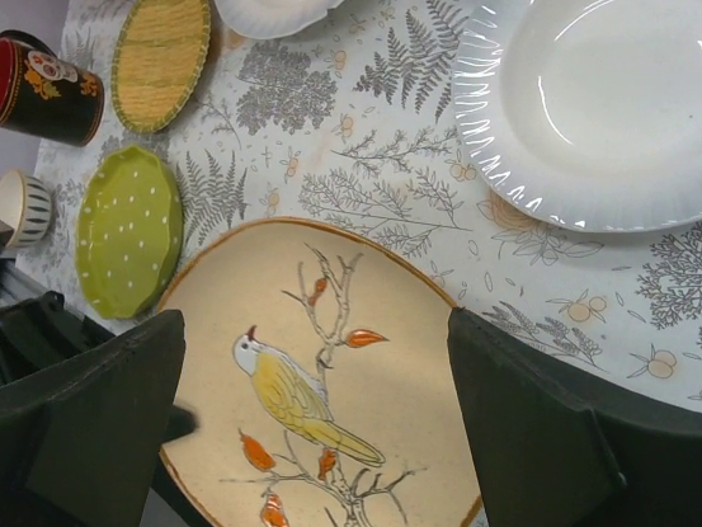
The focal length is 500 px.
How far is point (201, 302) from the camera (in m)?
0.279
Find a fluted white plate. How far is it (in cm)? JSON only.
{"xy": [589, 74], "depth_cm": 28.2}
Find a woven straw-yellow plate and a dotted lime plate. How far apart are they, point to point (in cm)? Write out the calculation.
Woven straw-yellow plate: pixel (163, 42), depth ≈ 55.9 cm
Dotted lime plate: pixel (130, 222), depth ≈ 56.6 cm
Difference across the image ≈ 20.7 cm
Depth difference = 56.6 - 55.9 = 0.7 cm
Straight-line distance = sqrt(difference across the image^2 + depth difference^2) = sqrt(20.7^2 + 0.7^2) = 20.7 cm
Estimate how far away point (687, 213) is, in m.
0.230
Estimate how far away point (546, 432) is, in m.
0.084
